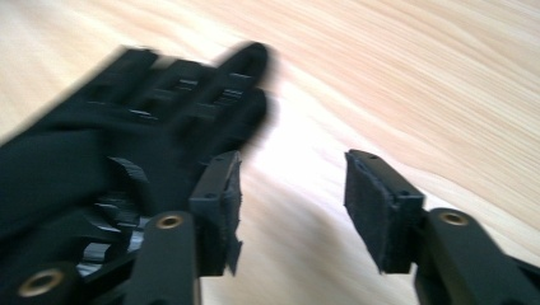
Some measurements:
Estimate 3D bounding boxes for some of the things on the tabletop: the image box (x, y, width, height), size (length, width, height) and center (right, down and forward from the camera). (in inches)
black plastic object: [345, 150, 79, 123]; [1.8, 0.5, 1.9]; [1.5, 0.8, 4.0] in

